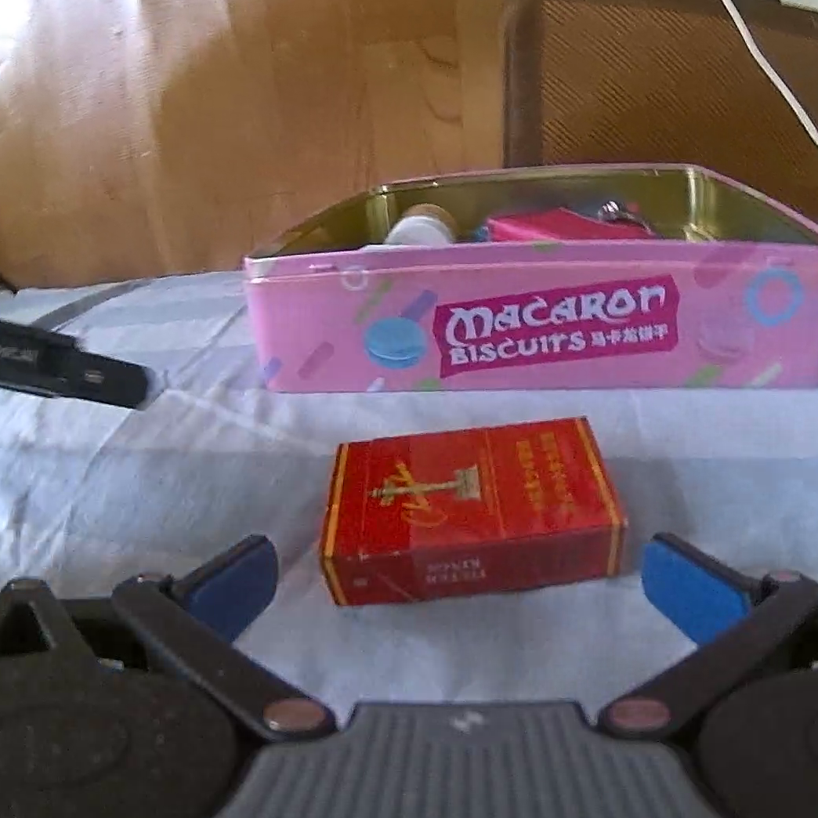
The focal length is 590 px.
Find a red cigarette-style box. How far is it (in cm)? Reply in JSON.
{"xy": [475, 515], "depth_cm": 16.5}
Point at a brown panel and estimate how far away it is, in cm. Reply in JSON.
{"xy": [678, 70], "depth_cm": 44.3}
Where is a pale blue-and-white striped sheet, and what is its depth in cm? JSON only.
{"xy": [59, 492], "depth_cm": 22.6}
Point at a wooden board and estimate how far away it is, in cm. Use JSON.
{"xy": [216, 61], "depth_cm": 47.0}
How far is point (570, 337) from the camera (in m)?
0.261
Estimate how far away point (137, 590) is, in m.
0.080
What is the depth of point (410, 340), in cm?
27.0
